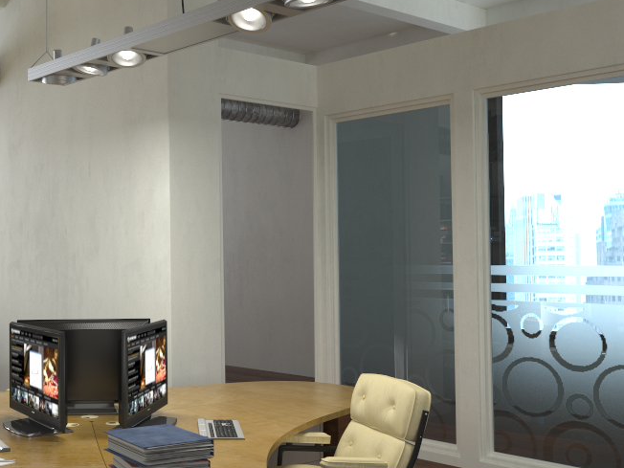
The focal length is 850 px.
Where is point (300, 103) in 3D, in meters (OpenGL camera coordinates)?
(-0.12, 1.18, -7.82)

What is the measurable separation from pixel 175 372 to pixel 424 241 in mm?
2329

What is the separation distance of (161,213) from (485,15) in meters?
5.24

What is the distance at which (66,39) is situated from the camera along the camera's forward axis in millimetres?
7639

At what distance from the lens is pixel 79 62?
5.15 meters

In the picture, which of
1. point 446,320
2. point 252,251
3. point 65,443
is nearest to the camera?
point 65,443

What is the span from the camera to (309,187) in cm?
1190

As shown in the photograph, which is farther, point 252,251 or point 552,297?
point 252,251

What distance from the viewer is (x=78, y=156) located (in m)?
7.48

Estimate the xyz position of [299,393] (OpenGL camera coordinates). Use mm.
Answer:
(-95, -1072, -5799)

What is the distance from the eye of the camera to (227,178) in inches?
511

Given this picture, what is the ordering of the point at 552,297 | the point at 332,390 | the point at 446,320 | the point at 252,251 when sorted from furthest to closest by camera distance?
the point at 252,251, the point at 446,320, the point at 552,297, the point at 332,390

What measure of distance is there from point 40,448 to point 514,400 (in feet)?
13.1

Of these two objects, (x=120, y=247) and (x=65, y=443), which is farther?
(x=120, y=247)

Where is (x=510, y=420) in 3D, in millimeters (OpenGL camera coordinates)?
(1454, -1407, -6848)

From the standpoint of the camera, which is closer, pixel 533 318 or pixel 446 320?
pixel 533 318

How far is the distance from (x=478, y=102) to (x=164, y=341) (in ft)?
11.1

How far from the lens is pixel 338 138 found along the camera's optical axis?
794 centimetres

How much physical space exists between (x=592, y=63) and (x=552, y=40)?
35 cm

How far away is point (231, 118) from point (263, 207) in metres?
1.76

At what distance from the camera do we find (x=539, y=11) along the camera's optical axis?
9.83 metres

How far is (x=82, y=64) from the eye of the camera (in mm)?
5208

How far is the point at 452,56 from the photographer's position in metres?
7.10
